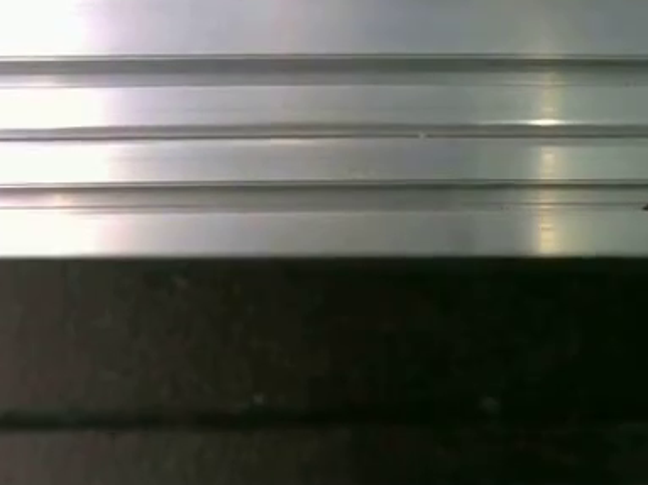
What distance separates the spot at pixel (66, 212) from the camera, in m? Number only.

0.214

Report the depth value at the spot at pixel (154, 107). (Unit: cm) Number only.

21.6

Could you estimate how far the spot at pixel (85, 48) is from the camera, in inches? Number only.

8.4

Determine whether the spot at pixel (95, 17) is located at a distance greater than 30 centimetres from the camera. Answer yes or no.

No.

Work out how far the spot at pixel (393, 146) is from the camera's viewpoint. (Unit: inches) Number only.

8.6

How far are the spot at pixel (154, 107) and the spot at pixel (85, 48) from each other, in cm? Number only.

2.8

